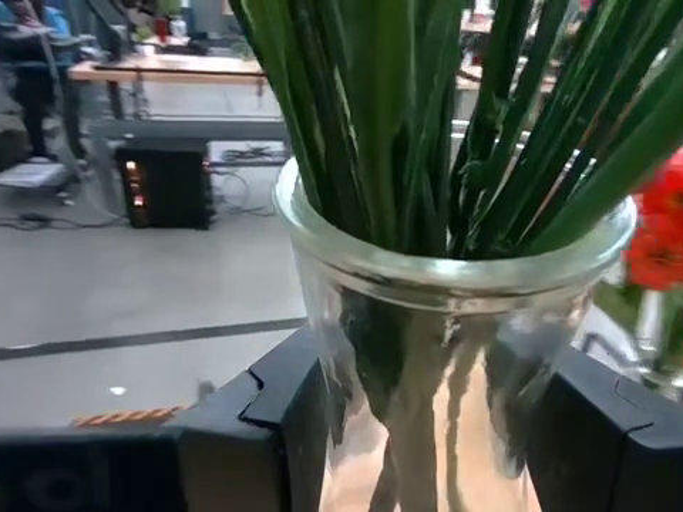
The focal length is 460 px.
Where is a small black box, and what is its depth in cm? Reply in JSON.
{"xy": [164, 171], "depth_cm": 265.6}
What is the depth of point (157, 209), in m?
2.757
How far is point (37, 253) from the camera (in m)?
2.472
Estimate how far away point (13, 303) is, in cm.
212.0
